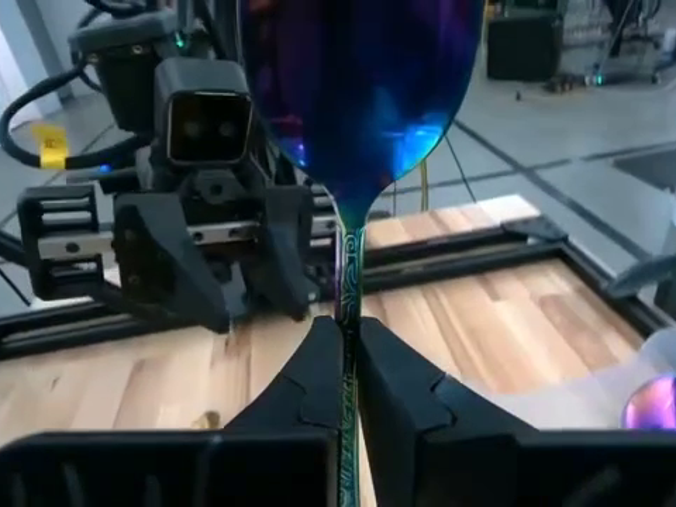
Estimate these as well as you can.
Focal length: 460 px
- what is distance between the point at (19,426) and the iridescent blue-purple spoon at (372,85)
Use a full sentence.
- The distance separating the point at (19,426) and the iridescent blue-purple spoon at (372,85) is roughly 53.1 cm.
- Is the iridescent blue-purple spoon at (372,85) farther from the camera than the point at (620,207), or is it the other way around? Use a full sentence.
- From the camera's viewpoint, the farther of the iridescent blue-purple spoon at (372,85) and the point at (620,207) is the point at (620,207).
- Of the point at (399,134) and the point at (19,426), which lies nearer to the camera? Use a full sentence.
- In the comparison between the point at (399,134) and the point at (19,426), the closer to the camera is the point at (399,134).
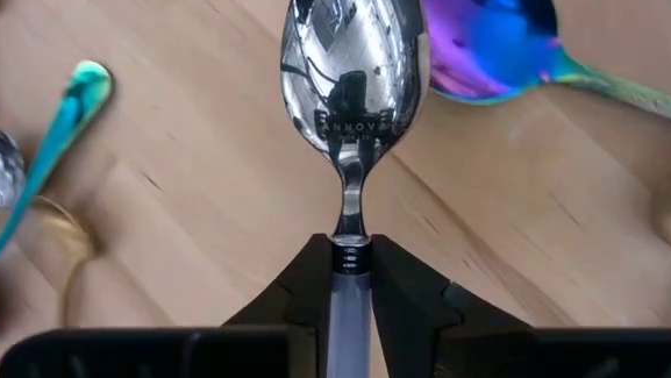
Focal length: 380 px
- what is distance between the point at (594,63) and the point at (48,184)
Use a full sentence.
- The distance separating the point at (594,63) and the point at (48,184) is roughly 23.9 cm.
- Is the silver spoon at (352,58) farther from the camera than the point at (623,259), or is it the other way around? Use a full sentence.
- From the camera's viewpoint, the farther of the silver spoon at (352,58) and the point at (623,259) is the point at (623,259).
- Of the point at (48,184) and the iridescent spoon at (493,33), which lies nearer to the camera? Use a full sentence.
- In the comparison between the point at (48,184) and the iridescent spoon at (493,33), the closer to the camera is the iridescent spoon at (493,33).
